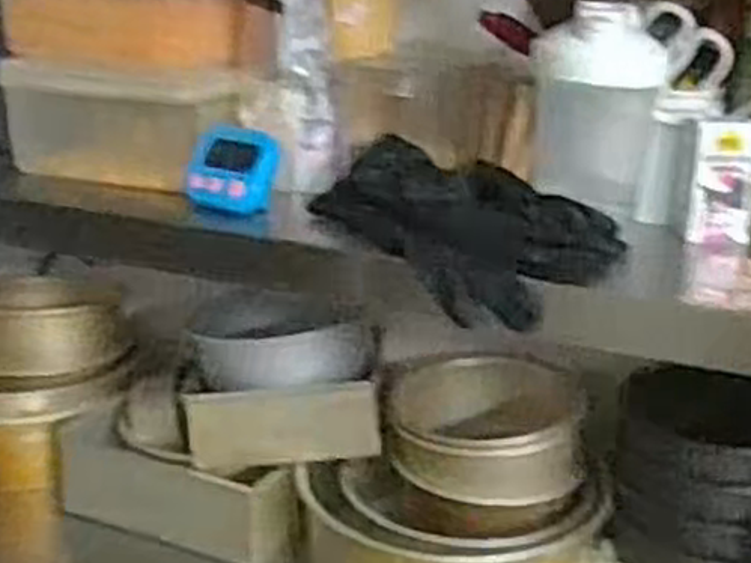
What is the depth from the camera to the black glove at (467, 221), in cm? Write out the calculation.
Edges: (346, 164), (604, 279)
Actual span across the view: about 19.7 cm
Span in pixels = sqrt((604 - 346)^2 + (279 - 164)^2) = 282 px
Focal length: about 1120 px
Distance from the camera = focal length * actual span / span in pixels = 1120 * 19.7 / 282 = 78.2 cm
